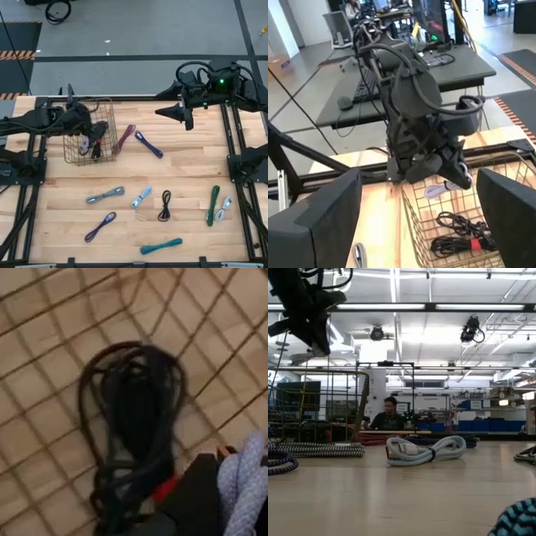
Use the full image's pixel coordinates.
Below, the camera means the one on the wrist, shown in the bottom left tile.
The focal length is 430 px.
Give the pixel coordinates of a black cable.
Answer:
(129, 421)

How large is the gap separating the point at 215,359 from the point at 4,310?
0.513 ft

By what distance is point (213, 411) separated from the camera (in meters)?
0.305

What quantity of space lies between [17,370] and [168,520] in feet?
0.851

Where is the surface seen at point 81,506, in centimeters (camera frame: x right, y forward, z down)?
(-3.3, 28.7, 6.8)

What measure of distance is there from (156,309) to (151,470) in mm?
127

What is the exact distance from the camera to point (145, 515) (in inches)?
10.66

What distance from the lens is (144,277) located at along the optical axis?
33.3 centimetres

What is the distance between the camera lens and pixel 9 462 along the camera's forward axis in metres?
0.295

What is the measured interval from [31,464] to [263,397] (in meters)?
0.169

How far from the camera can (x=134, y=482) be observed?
0.265m

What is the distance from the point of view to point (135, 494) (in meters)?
0.265

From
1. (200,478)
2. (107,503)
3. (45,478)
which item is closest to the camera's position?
(200,478)

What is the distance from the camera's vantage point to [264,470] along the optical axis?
8.7 cm

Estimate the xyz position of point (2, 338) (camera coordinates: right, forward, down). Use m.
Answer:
(-0.091, 0.317, -0.044)

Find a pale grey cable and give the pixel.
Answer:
(238, 510)

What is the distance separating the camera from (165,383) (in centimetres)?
29.8

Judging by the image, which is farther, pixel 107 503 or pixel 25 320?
pixel 25 320

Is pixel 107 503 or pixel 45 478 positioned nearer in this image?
pixel 107 503
